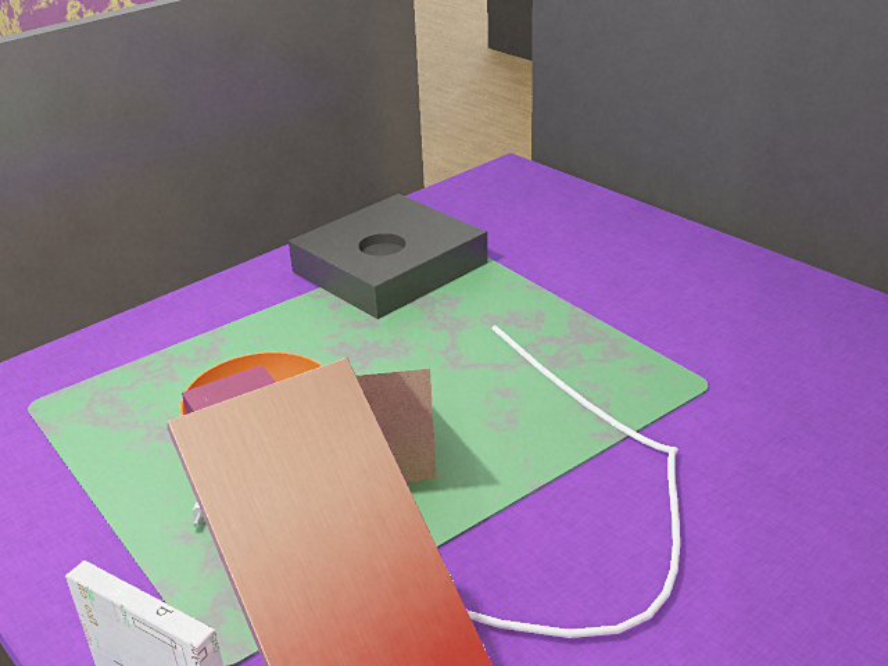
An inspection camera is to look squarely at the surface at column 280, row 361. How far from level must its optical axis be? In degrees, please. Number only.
14
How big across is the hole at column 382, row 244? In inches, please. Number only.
2
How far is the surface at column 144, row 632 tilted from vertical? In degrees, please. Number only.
0
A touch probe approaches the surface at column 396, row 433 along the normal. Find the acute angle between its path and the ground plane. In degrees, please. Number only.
0
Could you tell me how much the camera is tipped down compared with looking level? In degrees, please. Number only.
33
